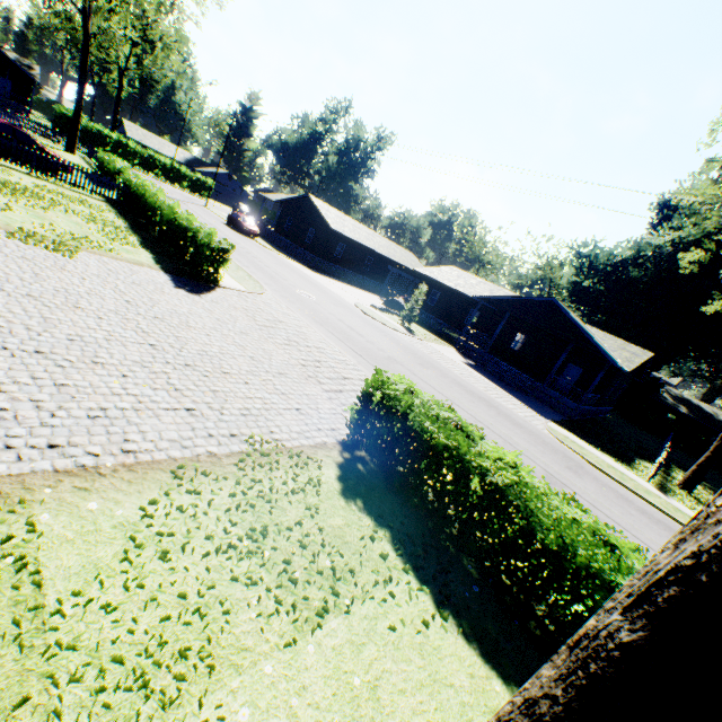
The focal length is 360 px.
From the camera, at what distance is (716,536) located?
1.76m

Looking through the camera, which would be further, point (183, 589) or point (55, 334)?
point (55, 334)

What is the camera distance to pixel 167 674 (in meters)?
3.11

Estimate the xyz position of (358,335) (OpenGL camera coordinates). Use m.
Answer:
(-0.14, 1.29, -18.36)

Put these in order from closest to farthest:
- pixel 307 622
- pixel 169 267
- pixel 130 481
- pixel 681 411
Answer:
pixel 307 622 < pixel 130 481 < pixel 169 267 < pixel 681 411

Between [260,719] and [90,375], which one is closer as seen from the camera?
[260,719]

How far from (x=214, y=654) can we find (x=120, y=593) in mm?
1085

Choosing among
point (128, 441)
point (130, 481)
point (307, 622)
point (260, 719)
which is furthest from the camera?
point (128, 441)

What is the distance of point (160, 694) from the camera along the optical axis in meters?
2.97

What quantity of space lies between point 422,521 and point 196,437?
14.1 ft

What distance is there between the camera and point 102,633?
315 centimetres

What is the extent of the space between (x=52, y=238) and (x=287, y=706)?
45.9 feet

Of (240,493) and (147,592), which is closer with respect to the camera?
(147,592)

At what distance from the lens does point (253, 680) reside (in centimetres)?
333

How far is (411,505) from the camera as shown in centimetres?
674

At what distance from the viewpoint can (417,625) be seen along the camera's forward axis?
15.3 feet

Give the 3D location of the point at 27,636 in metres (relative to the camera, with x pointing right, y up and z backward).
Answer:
(-2.70, -2.23, -2.92)

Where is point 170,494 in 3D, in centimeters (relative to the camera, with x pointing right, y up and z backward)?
(-251, -176, -476)

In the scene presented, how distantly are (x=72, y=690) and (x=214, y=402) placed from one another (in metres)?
4.78

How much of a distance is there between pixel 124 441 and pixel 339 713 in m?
4.27

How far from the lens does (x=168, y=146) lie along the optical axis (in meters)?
67.6

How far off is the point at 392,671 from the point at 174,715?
7.25ft

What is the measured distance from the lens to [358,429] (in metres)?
7.79
